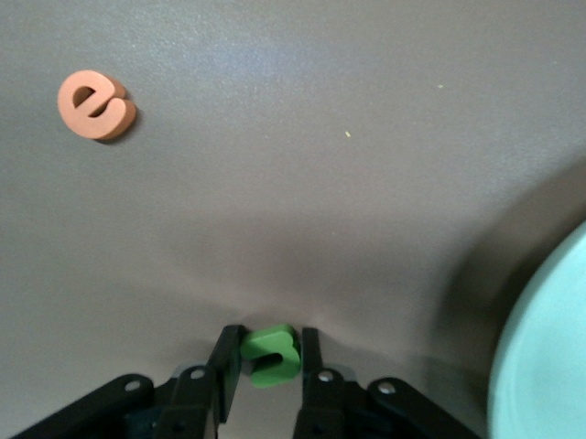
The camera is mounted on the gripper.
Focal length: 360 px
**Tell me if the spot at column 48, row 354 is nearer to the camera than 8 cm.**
No

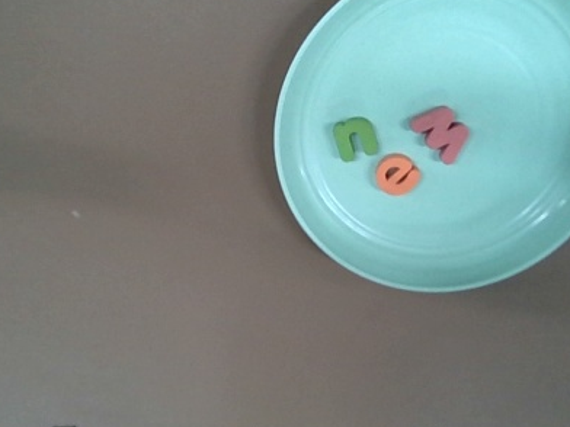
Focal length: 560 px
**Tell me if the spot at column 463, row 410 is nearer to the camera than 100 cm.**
Yes

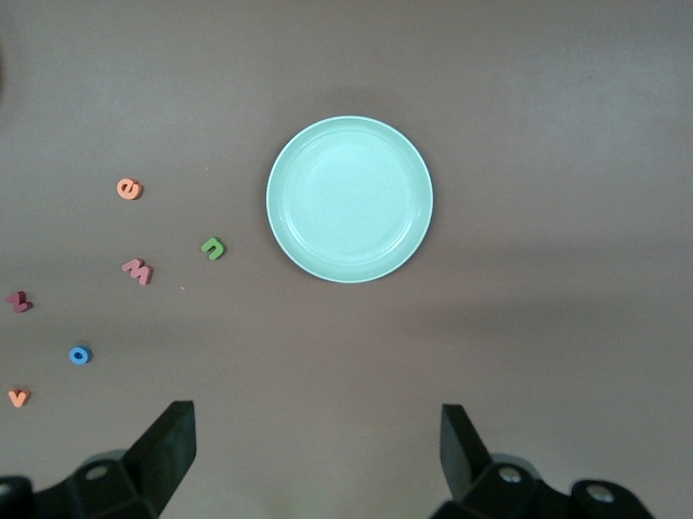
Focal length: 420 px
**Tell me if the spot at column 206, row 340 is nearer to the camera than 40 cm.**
No

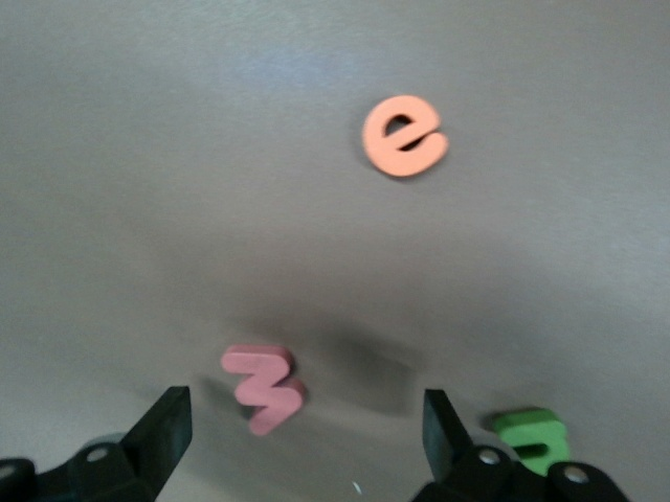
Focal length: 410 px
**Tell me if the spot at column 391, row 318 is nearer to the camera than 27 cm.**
Yes

